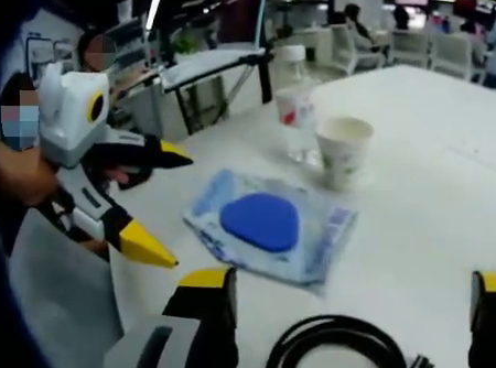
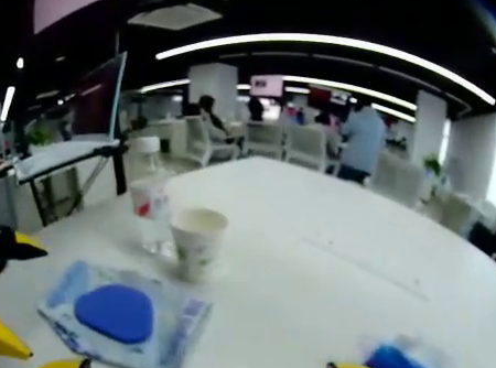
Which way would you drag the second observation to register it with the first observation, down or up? up
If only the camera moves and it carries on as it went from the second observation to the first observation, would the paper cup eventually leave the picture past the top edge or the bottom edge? the top edge
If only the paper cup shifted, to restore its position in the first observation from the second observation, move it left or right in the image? right
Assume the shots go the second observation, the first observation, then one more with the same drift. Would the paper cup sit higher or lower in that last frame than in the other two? higher
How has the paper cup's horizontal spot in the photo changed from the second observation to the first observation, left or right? right
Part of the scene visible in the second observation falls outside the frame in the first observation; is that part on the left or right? right
